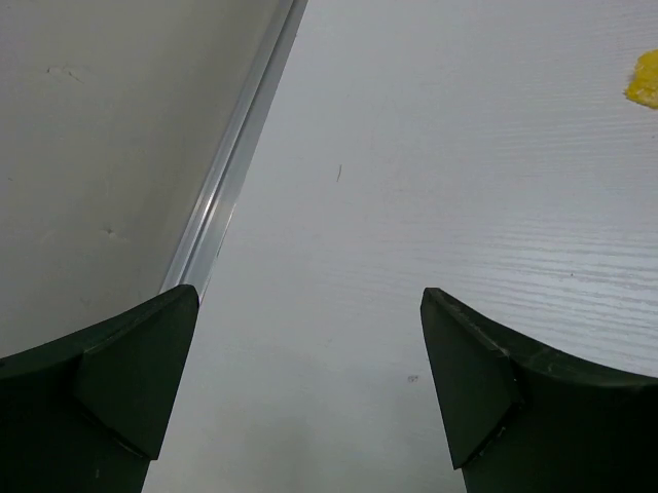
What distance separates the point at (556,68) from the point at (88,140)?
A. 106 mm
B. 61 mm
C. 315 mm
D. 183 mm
C. 315 mm
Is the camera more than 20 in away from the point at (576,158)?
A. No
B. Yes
A. No
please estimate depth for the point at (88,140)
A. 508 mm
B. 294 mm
B. 294 mm
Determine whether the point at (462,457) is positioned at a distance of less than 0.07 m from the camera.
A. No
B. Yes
A. No
